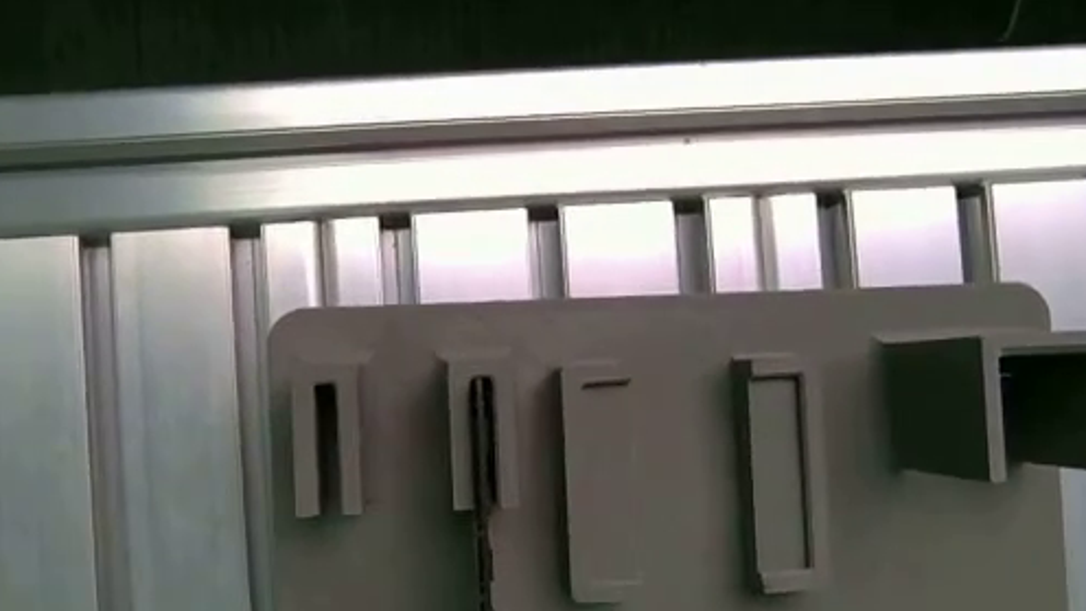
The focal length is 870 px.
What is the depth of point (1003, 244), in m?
0.24
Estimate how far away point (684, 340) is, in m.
0.23
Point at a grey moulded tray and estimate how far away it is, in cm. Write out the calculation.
Location: (778, 526)
Endpoints: (274, 587), (1062, 573)
Span in the image = sqrt((1062 - 274)^2 + (587 - 573)^2) = 788 px
Physical span: about 20.7 cm
Distance from the camera = focal length * physical span / span in the image = 870 * 20.7 / 788 = 22.9 cm
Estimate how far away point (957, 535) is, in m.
0.23
